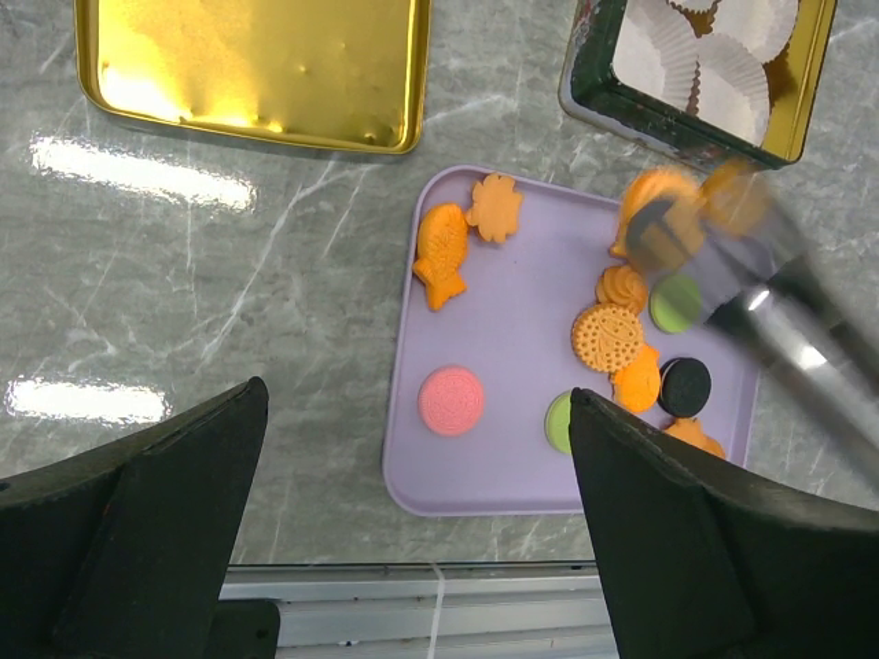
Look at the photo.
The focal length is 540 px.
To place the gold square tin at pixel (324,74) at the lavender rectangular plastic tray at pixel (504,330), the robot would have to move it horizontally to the right in the image.
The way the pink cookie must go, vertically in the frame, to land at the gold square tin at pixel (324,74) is up.
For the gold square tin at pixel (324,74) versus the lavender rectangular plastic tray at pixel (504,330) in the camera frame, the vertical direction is up.
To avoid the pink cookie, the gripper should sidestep left.
